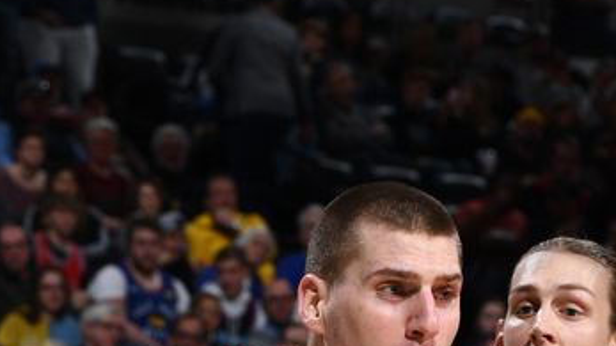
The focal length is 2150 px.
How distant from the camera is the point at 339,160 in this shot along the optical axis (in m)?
15.3

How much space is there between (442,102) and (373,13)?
1364 millimetres

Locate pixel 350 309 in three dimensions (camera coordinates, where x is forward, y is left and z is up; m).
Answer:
(4.35, -0.09, -0.28)

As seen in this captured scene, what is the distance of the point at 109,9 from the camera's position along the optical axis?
16737 millimetres

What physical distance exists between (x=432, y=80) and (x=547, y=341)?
12.0 m

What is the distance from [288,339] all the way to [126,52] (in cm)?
474

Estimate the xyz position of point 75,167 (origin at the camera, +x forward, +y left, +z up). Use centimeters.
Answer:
(1362, 147, 3)

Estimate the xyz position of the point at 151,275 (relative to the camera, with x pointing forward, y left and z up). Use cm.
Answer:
(1258, 91, -60)

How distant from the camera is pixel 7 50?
49.3 ft

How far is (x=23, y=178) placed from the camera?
13.1 metres

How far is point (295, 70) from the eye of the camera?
1497 cm

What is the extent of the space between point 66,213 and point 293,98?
112 inches

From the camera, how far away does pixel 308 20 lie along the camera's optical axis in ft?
54.6

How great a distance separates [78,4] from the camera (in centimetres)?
1531

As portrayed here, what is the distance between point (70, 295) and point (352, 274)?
781 centimetres

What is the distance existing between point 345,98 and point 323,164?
23.3 inches

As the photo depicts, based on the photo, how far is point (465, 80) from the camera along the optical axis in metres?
16.9

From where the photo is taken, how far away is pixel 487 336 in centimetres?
1260
